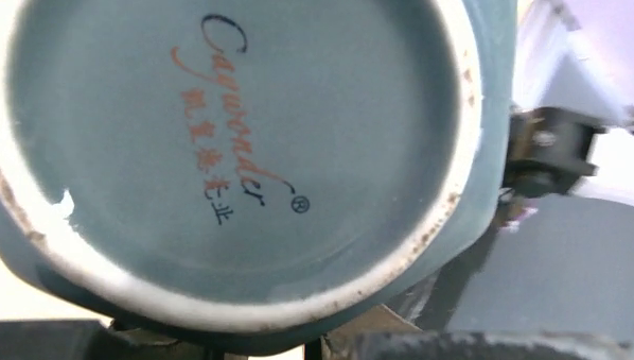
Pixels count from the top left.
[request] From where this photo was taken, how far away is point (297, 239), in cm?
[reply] Estimated at 7.0 cm.
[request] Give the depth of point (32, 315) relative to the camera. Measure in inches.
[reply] That's 14.1 in.
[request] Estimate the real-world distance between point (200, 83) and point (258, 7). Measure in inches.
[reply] ~0.5 in
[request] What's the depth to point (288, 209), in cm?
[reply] About 7.0 cm.
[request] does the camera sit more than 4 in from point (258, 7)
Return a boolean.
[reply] false
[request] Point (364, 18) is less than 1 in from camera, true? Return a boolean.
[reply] false
